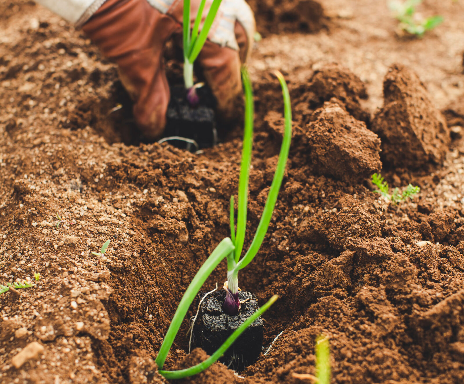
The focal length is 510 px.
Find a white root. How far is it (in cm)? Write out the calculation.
Position in the image: (197, 315)
Endpoints: (188, 352), (216, 281)
Size in the image = sqrt((216 - 188)**2 + (352 - 281)**2) = 76 px
Physical size ~ 4.5 cm
Depth = focal length * physical size / size in the image = 510 * 4.5 / 76 = 30.2 cm
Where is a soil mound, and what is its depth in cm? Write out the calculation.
Position in the image: (409, 122)
Endpoints: (395, 64), (422, 167)
Size in the image = sqrt((422 - 395)**2 + (167 - 64)**2) = 106 px
Physical size ~ 7.2 cm
Depth = focal length * physical size / size in the image = 510 * 7.2 / 106 = 34.6 cm
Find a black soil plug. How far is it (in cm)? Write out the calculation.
Position in the image: (225, 327)
Endpoints: (201, 292), (253, 362)
Size in the image = sqrt((253 - 201)**2 + (362 - 292)**2) = 87 px
Physical size ~ 4.8 cm
Depth = focal length * physical size / size in the image = 510 * 4.8 / 87 = 28.1 cm
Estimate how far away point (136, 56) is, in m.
0.346
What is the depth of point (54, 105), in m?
0.374
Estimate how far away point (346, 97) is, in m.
0.357
